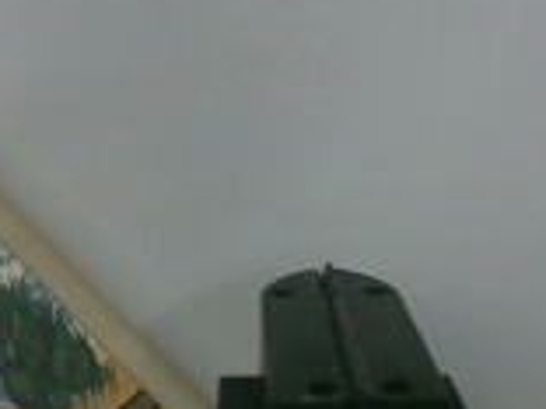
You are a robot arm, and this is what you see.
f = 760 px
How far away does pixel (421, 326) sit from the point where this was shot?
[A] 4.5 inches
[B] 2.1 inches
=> [A] 4.5 inches
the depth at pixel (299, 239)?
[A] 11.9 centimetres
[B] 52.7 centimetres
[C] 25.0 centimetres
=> [A] 11.9 centimetres
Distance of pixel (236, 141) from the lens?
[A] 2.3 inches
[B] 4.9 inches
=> [B] 4.9 inches
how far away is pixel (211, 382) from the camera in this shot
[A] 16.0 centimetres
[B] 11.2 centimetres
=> [B] 11.2 centimetres
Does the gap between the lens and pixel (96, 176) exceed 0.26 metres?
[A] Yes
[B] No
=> [B] No
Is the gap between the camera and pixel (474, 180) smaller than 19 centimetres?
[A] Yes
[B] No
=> [A] Yes
